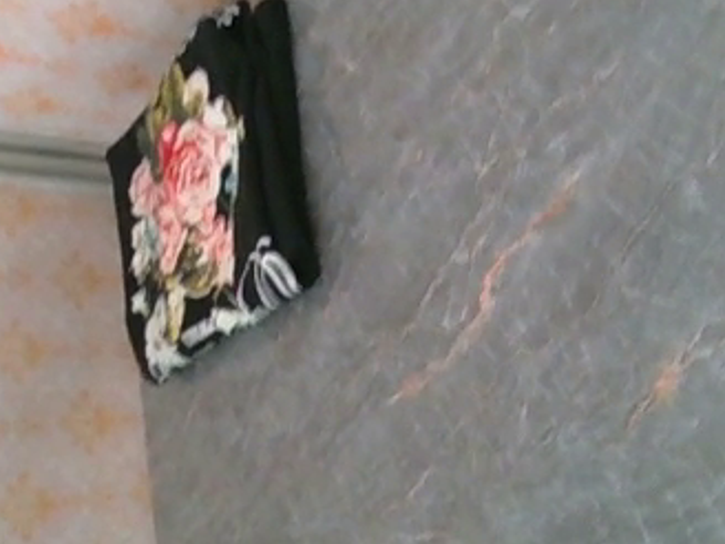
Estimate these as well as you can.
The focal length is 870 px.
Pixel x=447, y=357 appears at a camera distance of 46.8 centimetres.
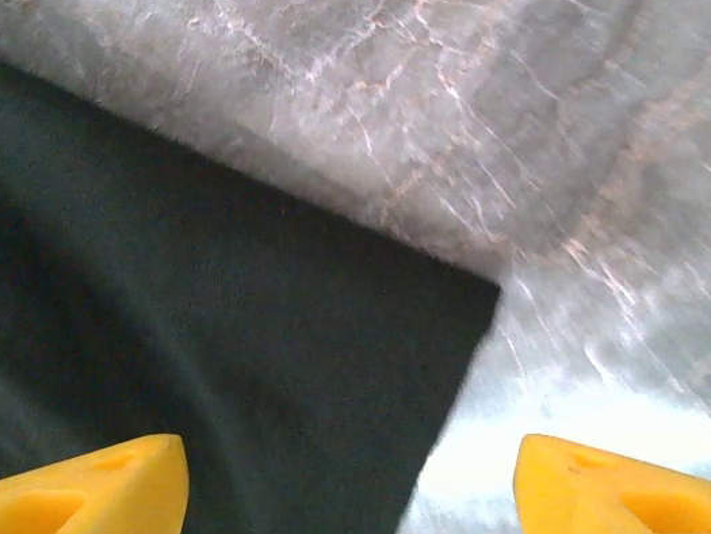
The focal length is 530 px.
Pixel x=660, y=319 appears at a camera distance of 11.3 centimetres.
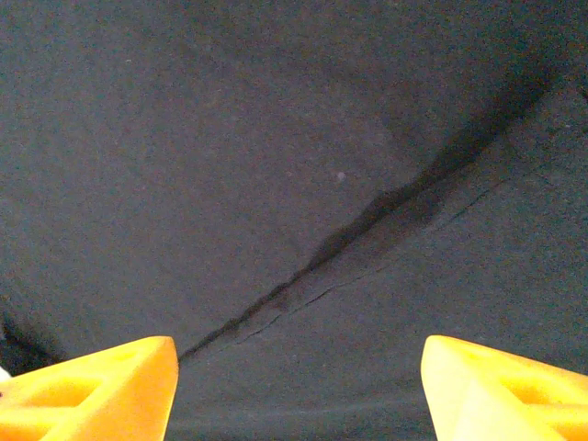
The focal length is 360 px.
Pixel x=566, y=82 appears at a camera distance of 11.6 centimetres.
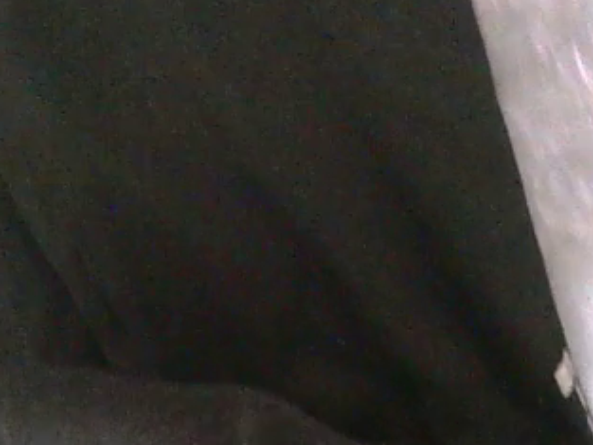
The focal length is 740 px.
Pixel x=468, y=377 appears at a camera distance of 20.8 centimetres.
